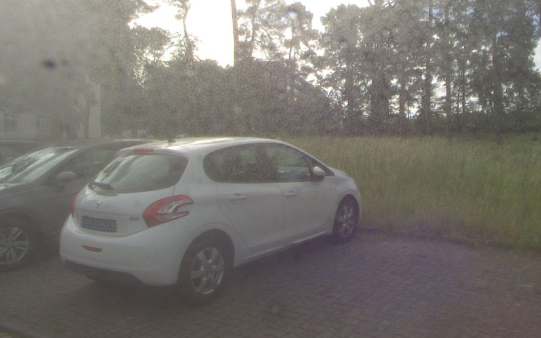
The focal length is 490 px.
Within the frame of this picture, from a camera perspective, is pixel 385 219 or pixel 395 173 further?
pixel 395 173

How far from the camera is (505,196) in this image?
8336mm

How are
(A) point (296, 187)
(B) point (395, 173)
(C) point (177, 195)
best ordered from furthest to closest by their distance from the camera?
(B) point (395, 173) → (A) point (296, 187) → (C) point (177, 195)

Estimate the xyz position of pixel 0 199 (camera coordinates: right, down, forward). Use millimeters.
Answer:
(-3072, 319, 6236)

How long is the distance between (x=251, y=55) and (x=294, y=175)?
57.2 meters

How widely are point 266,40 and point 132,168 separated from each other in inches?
2268

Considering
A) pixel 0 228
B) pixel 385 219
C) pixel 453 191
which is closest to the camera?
pixel 0 228

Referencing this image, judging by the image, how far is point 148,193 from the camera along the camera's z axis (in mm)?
4595

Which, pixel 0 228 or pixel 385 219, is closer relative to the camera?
pixel 0 228

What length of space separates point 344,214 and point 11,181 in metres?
4.20

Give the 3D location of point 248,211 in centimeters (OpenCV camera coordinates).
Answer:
(-21, 41, 510)

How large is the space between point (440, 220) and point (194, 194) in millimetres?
3899

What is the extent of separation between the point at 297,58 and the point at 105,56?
30.6 metres

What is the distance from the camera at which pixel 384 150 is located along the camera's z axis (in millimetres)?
12197

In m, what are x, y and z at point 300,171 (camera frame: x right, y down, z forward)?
(0.38, 0.03, 5.96)

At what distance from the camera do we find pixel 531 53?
38.0 meters

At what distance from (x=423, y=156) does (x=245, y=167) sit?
7.49 metres

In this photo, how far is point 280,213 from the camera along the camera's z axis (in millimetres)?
5496

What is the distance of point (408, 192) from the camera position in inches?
353

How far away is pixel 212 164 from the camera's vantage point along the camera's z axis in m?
4.95

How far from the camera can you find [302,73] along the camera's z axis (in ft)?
185

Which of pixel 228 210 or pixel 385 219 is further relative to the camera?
pixel 385 219

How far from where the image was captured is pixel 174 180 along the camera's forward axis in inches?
182
